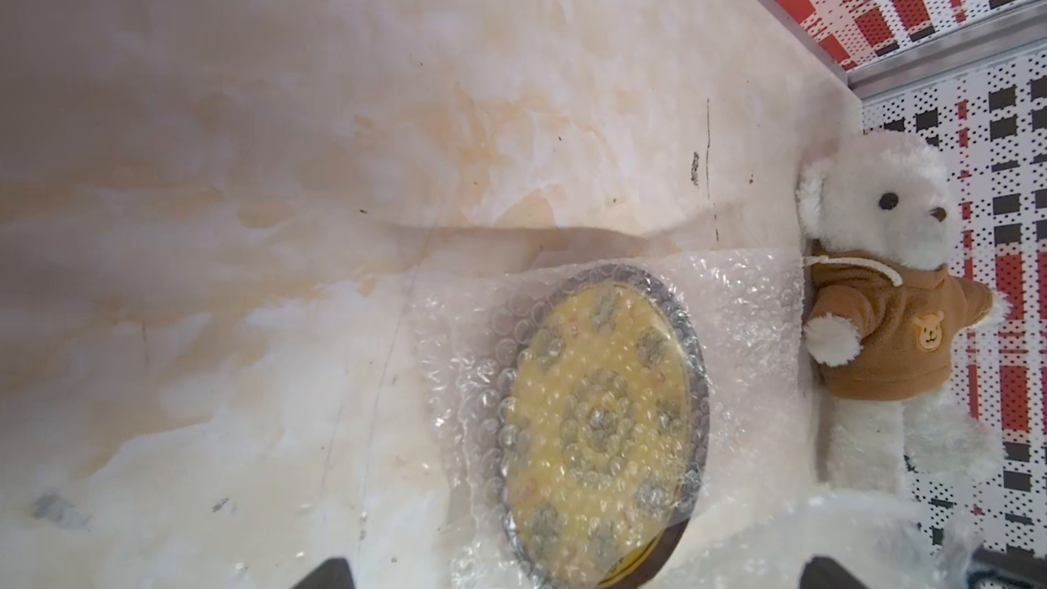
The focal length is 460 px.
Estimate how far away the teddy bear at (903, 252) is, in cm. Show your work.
Actual span ≈ 29.1 cm
Edges: (898, 132), (913, 467)
Span in pixels = √((913 - 898)² + (467 - 132)²) = 335 px
Depth = focal length × actual span / span in pixels = 460 × 29.1 / 335 = 40.0 cm
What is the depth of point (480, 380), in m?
0.191
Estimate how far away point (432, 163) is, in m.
0.181
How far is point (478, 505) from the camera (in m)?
0.189
